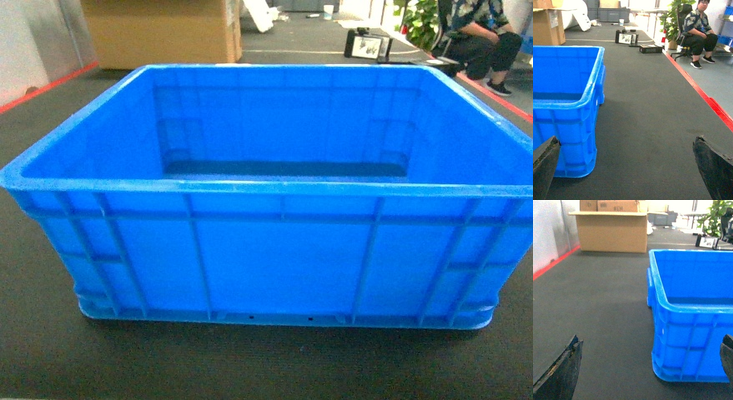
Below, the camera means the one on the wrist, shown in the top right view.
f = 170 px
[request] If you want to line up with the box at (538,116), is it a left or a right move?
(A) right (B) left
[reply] (B) left
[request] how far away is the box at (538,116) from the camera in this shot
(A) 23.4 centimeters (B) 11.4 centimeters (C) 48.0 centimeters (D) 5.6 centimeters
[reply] (A) 23.4 centimeters
